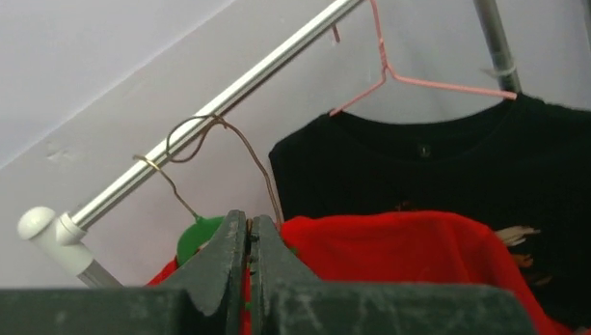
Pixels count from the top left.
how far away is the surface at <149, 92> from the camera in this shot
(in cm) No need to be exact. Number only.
52

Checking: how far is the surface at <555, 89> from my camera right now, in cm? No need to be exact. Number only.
81

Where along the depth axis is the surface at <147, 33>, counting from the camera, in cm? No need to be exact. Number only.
50

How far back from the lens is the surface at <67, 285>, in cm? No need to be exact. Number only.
54

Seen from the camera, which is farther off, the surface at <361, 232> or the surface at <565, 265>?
surface at <565, 265>

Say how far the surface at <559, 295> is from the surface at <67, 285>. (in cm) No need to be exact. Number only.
66

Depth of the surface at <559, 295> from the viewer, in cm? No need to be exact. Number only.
58

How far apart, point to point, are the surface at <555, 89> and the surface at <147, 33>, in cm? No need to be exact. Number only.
72

